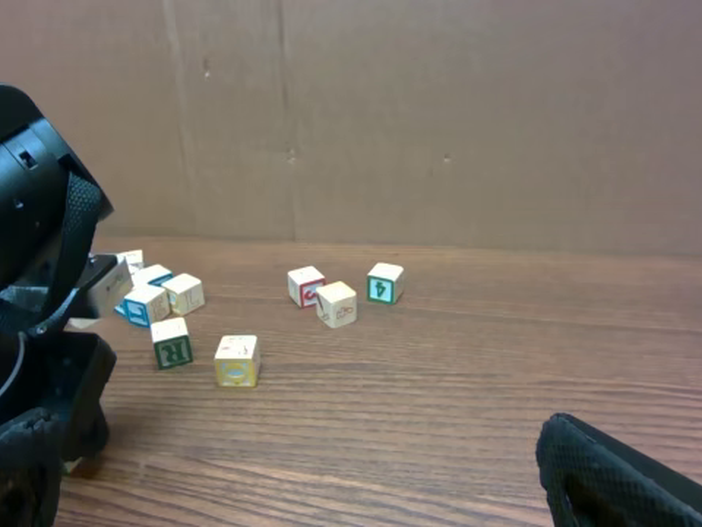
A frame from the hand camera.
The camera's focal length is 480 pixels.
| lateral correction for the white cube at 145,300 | Left |
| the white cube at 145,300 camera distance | 45.8 cm |
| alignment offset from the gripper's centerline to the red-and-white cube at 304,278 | Left 0.9 cm, down 14.5 cm |
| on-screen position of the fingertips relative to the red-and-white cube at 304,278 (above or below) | Below |
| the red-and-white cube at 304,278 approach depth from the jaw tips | 36.0 cm |
